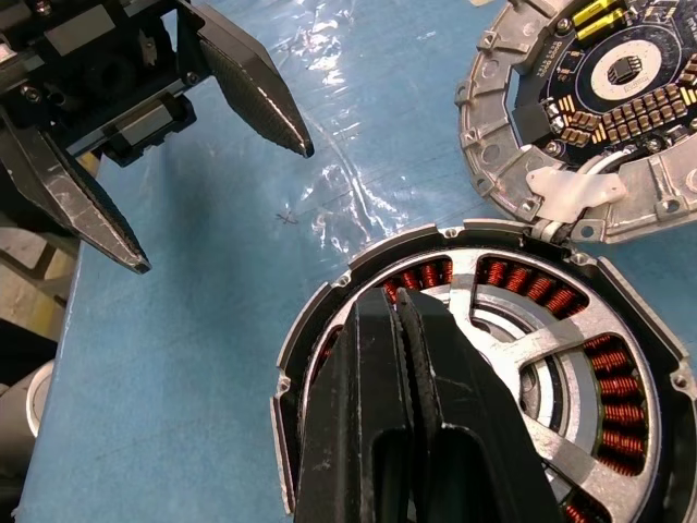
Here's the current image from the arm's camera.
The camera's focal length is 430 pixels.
> Please verify whether the lens is less than 5.1 cm from the flat silver spoked rotor seen at 512,360.
[a] Yes
[b] No
b
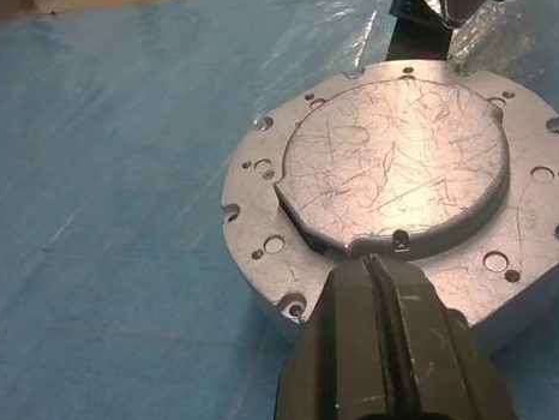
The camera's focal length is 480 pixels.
> Please verify whether the lens is less than 20 cm from the lid seen at 406,163.
[a] No
[b] Yes
b
